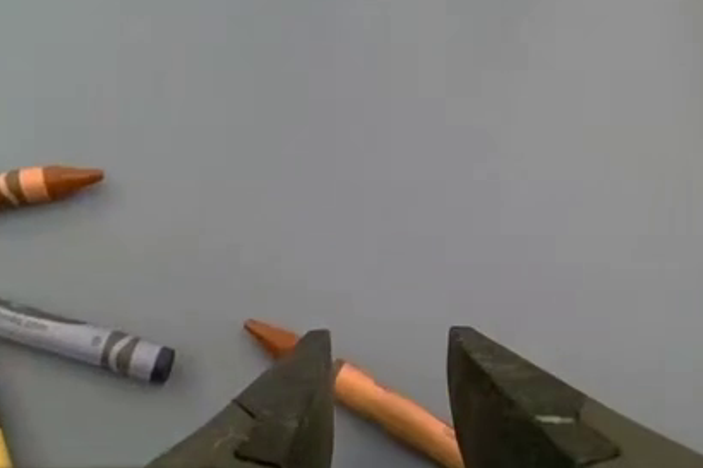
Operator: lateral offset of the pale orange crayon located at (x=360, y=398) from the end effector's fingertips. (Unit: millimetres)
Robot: Close to 5 millimetres to the left.
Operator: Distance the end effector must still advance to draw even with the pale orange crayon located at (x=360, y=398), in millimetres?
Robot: Close to 14 millimetres.
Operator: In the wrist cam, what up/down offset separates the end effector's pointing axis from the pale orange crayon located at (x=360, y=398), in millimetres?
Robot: Nudge it 17 millimetres down.
